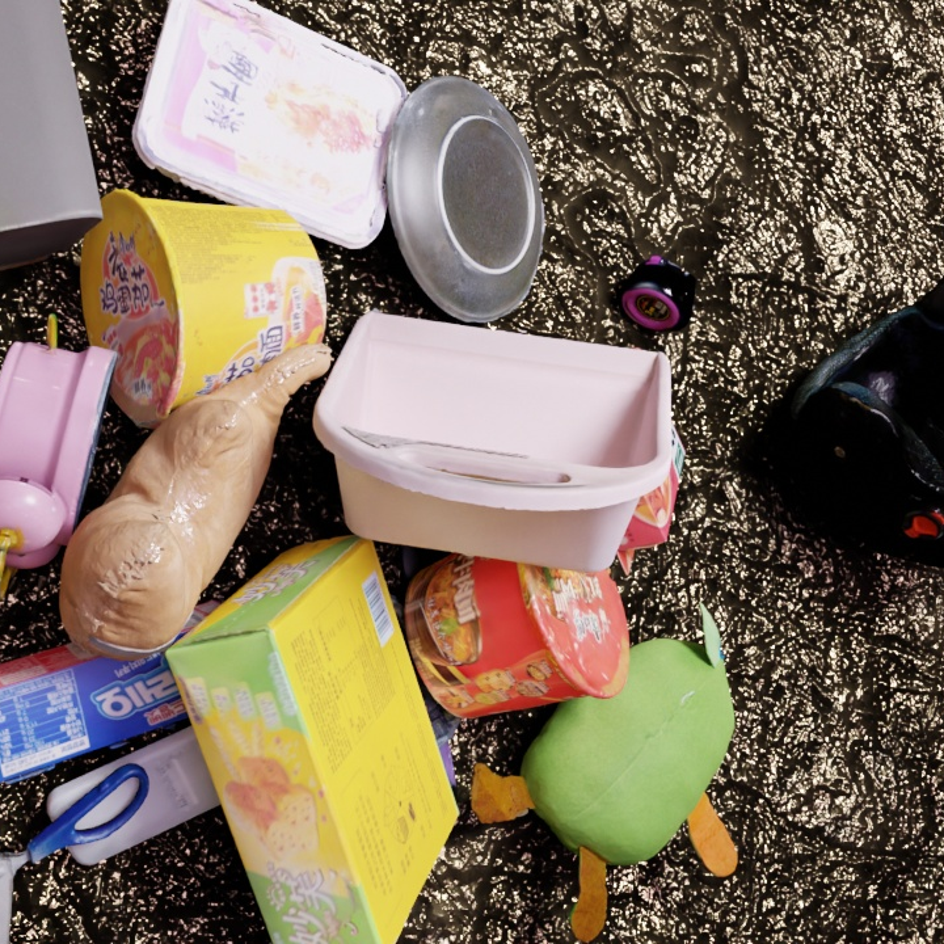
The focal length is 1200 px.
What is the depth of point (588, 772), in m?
0.833
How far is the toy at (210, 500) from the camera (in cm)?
70.3
